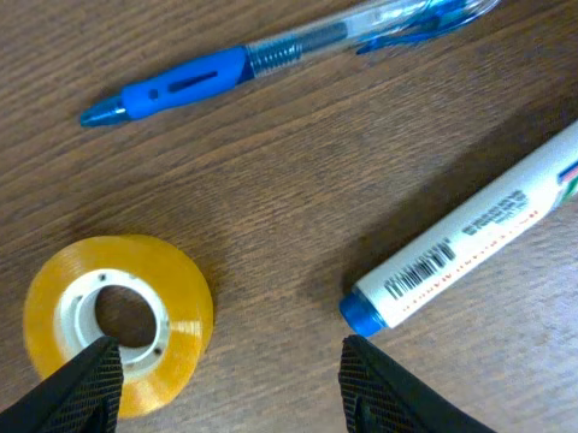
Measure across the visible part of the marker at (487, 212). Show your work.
True size ≈ 1.5 cm
Edges: (474, 194), (508, 241)
Apparent size = √((508 − 474)² + (241 − 194)²) = 58 px
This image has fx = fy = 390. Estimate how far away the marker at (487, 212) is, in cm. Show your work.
Distance = focal length × true size / apparent size = 390 × 1.5 / 58 = 10.1 cm
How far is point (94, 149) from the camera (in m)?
0.136
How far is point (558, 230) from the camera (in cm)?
11.8
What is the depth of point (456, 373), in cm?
12.4
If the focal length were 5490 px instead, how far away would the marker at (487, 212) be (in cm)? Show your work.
Distance = focal length × true size / apparent size = 5490 × 1.5 / 58 = 142.0 cm
